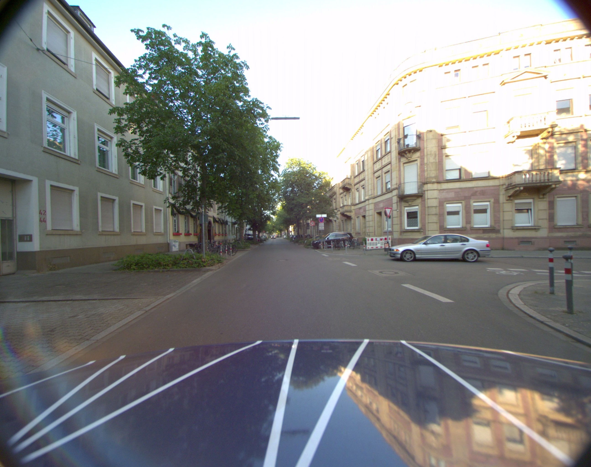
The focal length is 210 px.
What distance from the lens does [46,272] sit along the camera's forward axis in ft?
28.0

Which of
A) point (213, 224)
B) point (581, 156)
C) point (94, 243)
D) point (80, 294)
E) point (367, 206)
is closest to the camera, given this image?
point (80, 294)

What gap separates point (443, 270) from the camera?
8.79 meters

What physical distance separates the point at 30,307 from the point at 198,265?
4663 mm

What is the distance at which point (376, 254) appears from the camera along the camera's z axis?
51.3 feet

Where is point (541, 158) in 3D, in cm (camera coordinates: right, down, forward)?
(1611, -505, 1363)

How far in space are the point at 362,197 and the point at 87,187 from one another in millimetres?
23559

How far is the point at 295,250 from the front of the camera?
73.1 ft

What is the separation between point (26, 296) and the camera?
235 inches

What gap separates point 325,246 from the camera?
62.3 ft

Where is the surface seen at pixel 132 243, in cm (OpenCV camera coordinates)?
(-1087, 51, 1372)

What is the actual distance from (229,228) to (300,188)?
58.0 feet

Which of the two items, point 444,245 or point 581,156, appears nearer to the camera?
point 444,245

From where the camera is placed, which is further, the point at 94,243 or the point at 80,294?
the point at 94,243

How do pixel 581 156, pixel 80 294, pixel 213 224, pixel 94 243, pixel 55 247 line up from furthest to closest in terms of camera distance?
pixel 213 224, pixel 581 156, pixel 94 243, pixel 55 247, pixel 80 294

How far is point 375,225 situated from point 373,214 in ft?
3.99

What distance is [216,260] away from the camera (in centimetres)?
1087

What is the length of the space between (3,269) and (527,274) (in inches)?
772

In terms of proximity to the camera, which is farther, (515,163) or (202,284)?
(515,163)

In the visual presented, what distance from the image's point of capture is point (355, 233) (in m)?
27.2

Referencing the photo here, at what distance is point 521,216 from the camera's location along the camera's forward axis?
1437cm

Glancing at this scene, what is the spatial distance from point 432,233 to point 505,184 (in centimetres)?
551

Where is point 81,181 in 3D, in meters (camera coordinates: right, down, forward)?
(-10.62, -2.68, 10.22)
